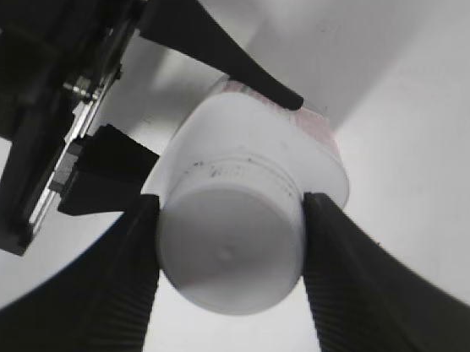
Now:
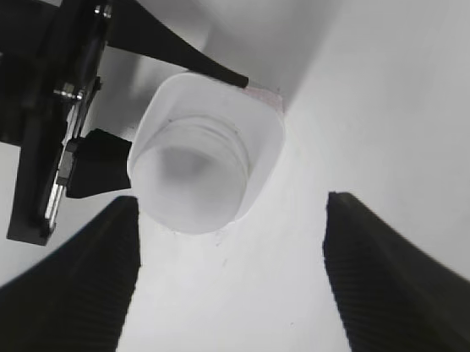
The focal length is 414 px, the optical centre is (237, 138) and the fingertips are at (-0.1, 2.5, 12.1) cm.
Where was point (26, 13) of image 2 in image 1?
out of view
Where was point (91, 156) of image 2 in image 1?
[98, 168]
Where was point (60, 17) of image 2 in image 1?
out of view
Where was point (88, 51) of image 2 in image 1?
[114, 39]
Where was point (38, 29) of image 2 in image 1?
[52, 1]
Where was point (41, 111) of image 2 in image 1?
[44, 105]
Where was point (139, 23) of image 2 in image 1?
[183, 14]
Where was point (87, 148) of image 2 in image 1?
[94, 155]
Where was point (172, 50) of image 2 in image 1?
[218, 51]
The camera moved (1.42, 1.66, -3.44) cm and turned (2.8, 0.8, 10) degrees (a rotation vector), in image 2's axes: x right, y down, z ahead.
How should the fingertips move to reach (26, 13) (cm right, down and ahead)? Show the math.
Match in image 1: out of view, so can't triangulate
Estimated depth ≈ 14.9 cm
Right of the camera = (x - centre x) * depth / focal length = (26 - 237) * 14.9 / 414 = -7.6 cm
Down from the camera = (y - centre y) * depth / focal length = (13 - 138) * 14.9 / 414 = -4.5 cm
Offset = (right, down, depth) - fingertips = (-7.6, -4.5, 14.9) - (-0.1, 2.5, 12.1) = (-7.5, -7.0, 2.8) cm
Between the fingers? no
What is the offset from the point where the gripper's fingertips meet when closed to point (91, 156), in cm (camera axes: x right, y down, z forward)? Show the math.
Match in image 1: (98, 168)
Lens distortion: small
Without the rotation = (98, 168) rotated by (-2.8, -0.8, -10) degrees = (100, 213)
Parallax in y = 213 - 156 = 57 px
Pixels from centre = 213 - 138 = 75 px
Depth = (focal length * move down - pixels from centre * move ahead) / parallax = (414 * 1.66 - 75 * (-3.44)) / 57 = (687.24 - (-258)) / 57 = 945.24 / 57 = 16.6 cm
Right of the camera = (x - centre x) * depth / focal length = (91 - 237) * 16.6 / 414 = -5.9 cm
Down from the camera = (y - centre y) * depth / focal length = (156 - 138) * 16.6 / 414 = 0.7 cm
Offset = (right, down, depth) - fingertips = (-5.9, 0.7, 16.6) - (-0.1, 2.5, 12.1) = (-5.8, -1.8, 4.5) cm
Between the fingers? no
